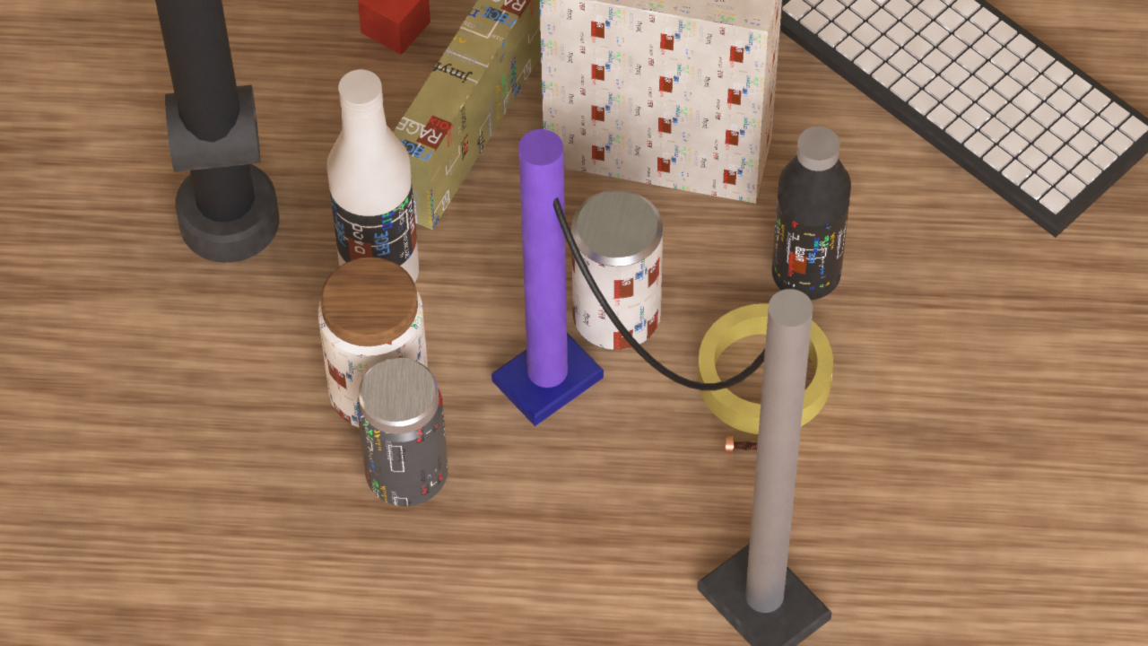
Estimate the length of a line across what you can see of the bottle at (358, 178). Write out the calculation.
Physical size ≈ 5.9 cm
Edges: (328, 181), (410, 173)
Size in the image = sqrt((410 - 328)^2 + (181 - 173)^2) = 82 px
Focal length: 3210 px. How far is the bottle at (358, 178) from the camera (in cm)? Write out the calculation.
Depth = focal length * physical size / size in the image = 3210 * 5.9 / 82 = 231.0 cm
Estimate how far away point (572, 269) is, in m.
2.350
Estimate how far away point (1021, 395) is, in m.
2.374
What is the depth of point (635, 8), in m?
2.298
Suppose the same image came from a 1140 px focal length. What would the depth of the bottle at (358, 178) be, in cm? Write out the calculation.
Depth = focal length * physical size / size in the image = 1140 * 5.9 / 82 = 82.0 cm
